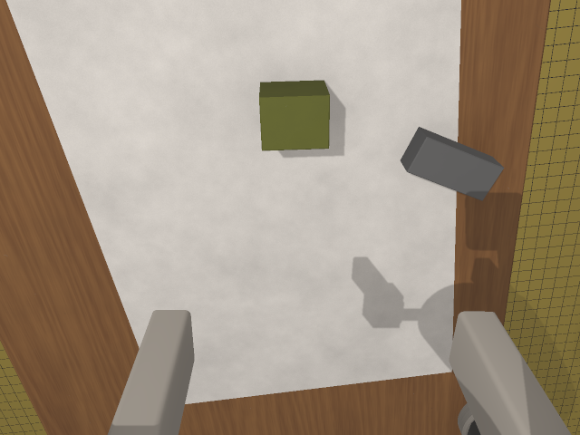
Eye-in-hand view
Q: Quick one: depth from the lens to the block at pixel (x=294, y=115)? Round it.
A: About 38 centimetres
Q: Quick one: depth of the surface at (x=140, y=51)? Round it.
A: About 40 centimetres
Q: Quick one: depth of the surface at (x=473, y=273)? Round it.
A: About 52 centimetres
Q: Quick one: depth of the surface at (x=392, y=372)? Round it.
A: About 58 centimetres
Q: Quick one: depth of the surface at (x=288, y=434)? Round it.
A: About 63 centimetres
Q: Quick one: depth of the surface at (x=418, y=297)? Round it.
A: About 53 centimetres
